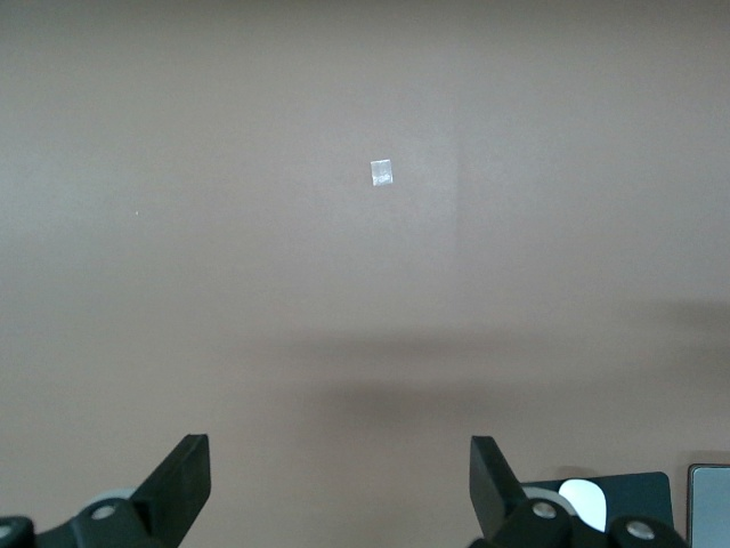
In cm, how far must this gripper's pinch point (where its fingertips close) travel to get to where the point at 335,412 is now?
42.7

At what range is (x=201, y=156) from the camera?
0.559m

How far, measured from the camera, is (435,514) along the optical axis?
22.64 inches

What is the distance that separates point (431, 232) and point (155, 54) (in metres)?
0.412

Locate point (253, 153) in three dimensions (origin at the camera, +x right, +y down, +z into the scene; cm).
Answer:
(-14.3, -15.7, 55.2)

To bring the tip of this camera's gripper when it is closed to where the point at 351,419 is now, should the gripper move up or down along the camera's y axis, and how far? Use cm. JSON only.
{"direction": "down", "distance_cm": 12.0}

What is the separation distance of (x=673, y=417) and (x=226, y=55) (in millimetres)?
703

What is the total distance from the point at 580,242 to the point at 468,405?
24.1 cm

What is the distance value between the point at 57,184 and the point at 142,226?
13.0 centimetres

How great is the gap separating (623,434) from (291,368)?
1.386 feet

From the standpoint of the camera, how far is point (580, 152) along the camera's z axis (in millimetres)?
512

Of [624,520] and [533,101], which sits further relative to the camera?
[533,101]

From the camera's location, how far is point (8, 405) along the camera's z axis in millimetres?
626

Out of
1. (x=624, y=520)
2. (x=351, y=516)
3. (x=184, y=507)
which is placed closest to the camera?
(x=624, y=520)

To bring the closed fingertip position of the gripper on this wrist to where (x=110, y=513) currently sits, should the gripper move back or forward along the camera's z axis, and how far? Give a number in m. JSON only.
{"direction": "back", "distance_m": 0.059}

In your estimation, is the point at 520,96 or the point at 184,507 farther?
the point at 520,96

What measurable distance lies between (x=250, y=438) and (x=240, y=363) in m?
0.104

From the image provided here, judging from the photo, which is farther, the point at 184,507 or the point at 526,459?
the point at 526,459

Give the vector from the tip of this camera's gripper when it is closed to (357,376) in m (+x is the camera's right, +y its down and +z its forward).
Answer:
(-0.004, 0.062, 0.403)

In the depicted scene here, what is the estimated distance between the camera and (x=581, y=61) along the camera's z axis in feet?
1.645

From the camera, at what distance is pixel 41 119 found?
57.6 cm

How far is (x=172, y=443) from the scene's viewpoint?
0.604m

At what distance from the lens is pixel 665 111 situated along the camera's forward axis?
1.633 feet

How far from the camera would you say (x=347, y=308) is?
560 mm

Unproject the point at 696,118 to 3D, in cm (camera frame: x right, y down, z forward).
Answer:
(37.0, -18.2, 49.5)

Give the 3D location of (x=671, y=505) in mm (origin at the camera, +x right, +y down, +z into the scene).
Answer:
(372, 278, 539)

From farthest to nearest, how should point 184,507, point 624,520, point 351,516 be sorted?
point 351,516
point 184,507
point 624,520
